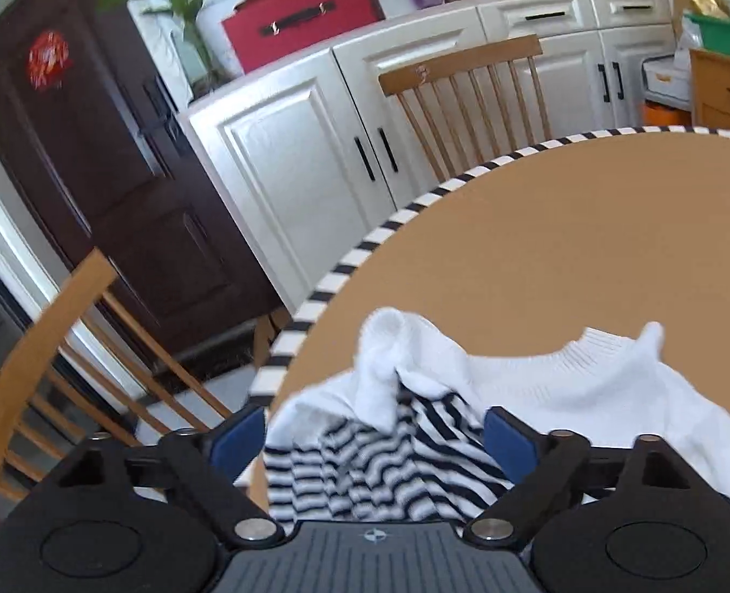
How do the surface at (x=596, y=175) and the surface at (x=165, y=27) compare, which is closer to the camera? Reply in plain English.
The surface at (x=596, y=175), I think.

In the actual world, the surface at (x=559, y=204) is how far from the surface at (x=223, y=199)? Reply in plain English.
38.7 inches or so.

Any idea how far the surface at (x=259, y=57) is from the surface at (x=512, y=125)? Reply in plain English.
Somewhere around 30.1 inches.

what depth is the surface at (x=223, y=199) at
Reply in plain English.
Looks like 45.5 inches.

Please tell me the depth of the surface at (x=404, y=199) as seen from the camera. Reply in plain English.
About 49.2 inches from the camera.

